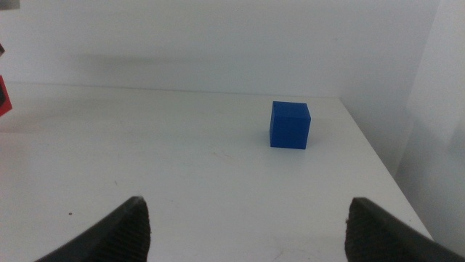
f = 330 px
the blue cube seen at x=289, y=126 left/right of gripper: Right.
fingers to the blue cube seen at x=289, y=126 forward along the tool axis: 33 centimeters.
